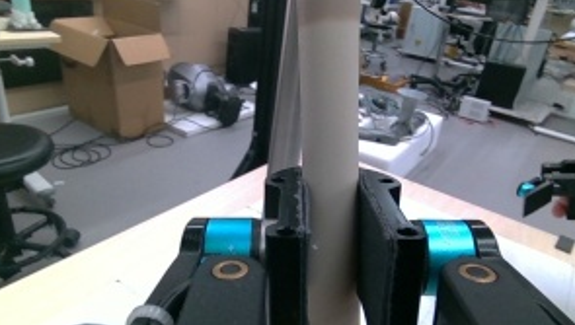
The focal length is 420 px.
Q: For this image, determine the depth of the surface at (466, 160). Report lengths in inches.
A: The camera is 102.3 inches from the surface at (466, 160).
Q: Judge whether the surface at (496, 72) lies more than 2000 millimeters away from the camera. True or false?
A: True
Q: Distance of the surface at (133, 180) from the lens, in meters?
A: About 1.936 meters.
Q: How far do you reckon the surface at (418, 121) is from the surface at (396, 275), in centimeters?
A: roughly 246.9 centimeters
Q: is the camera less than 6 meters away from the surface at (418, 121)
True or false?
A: True
